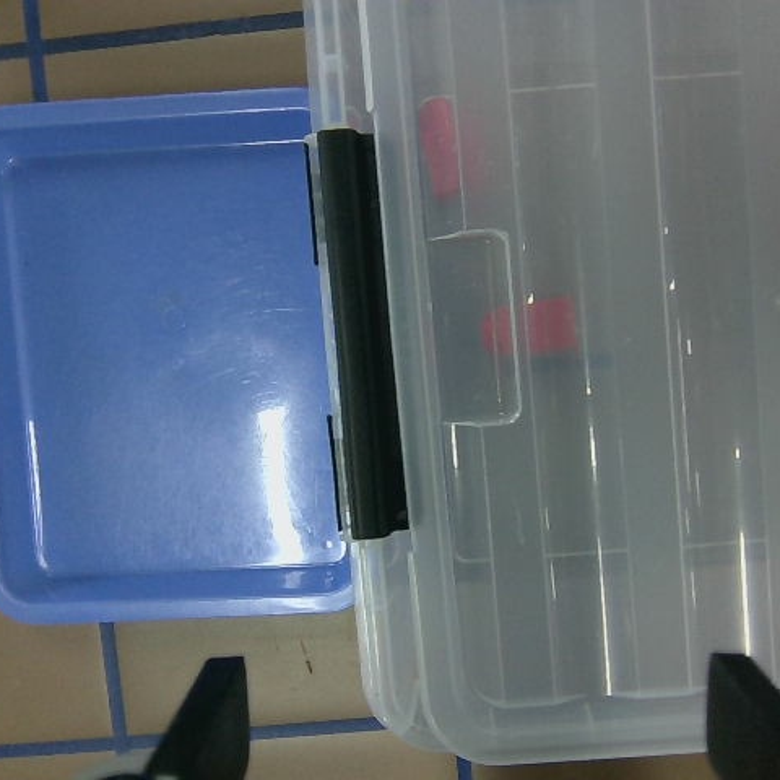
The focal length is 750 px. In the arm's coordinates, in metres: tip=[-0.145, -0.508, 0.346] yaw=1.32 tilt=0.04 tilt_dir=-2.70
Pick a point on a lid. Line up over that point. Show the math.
Lid: pixel (135, 275)
Where the gripper would land: (456, 440)
Gap right in the image ≈ -0.214 m
Gap up in the image ≈ 0.113 m
Image right, in the arm's axes = (cos(yaw), sin(yaw)) = (cos(1.32), sin(1.32)) = (0.248, 0.969)
Image up, in the arm's axes = (-sin(yaw), cos(yaw)) = (-0.969, 0.248)
Move = gap right · image right + gap up · image up = -0.214 · (0.248, 0.969) + 0.113 · (-0.969, 0.248) = (-0.163, -0.179) m
Goal = tip + move = (-0.145, -0.508) + (-0.163, -0.179) = (-0.308, -0.687) m
Length of the move = √((-0.163)² + (-0.179)²) = 0.242 m
Already lined up (within 0.02 m)? 0.242 ≥ 0.02, so no
